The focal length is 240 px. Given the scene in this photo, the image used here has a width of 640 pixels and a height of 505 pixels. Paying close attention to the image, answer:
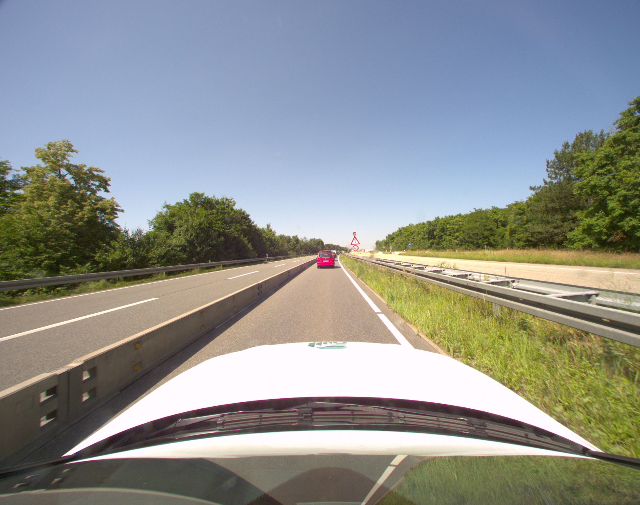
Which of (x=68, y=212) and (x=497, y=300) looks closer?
(x=497, y=300)

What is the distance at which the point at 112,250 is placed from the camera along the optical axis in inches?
615

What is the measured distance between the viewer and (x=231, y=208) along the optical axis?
98.9 ft

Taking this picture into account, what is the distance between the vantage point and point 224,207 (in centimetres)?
3179

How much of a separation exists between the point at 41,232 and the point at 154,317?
13494 millimetres

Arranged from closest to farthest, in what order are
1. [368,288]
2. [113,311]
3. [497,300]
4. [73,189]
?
[497,300] → [113,311] → [368,288] → [73,189]

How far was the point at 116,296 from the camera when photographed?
901 cm

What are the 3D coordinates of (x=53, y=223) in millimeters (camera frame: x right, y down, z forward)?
(-15616, -1565, 13824)

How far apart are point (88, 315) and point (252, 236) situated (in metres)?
37.3

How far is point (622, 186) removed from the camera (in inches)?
631

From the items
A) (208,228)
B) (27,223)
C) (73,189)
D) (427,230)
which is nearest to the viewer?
(27,223)

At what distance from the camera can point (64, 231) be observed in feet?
47.2

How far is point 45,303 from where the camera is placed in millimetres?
7836

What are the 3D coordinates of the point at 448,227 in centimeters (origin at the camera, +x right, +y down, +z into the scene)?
(3259, -622, 6315)

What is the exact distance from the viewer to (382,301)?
280 inches

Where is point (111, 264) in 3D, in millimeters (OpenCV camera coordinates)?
(-13509, 859, 15199)

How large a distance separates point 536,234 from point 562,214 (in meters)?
3.40

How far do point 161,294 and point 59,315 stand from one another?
2887 millimetres

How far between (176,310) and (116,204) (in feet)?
49.6

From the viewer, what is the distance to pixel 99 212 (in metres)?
16.2

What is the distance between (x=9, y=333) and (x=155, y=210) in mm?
22850

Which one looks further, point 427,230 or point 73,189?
point 427,230

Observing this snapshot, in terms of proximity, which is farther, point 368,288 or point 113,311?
point 368,288
